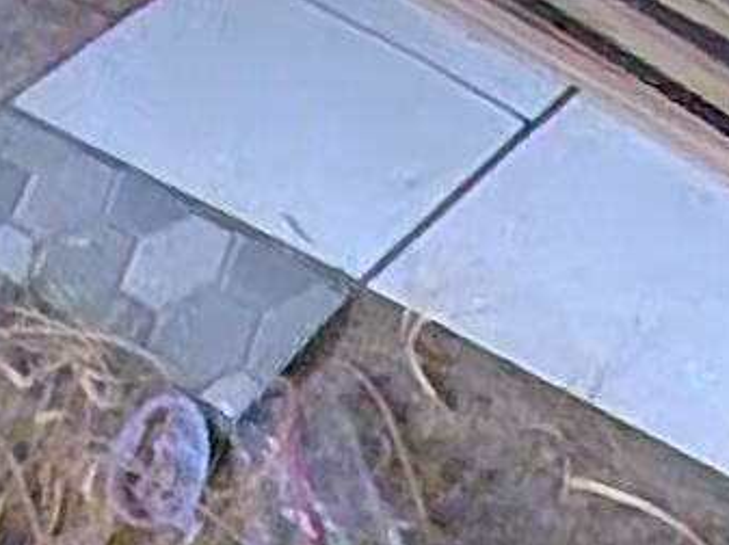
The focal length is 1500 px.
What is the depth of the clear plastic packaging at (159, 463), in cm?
94.7
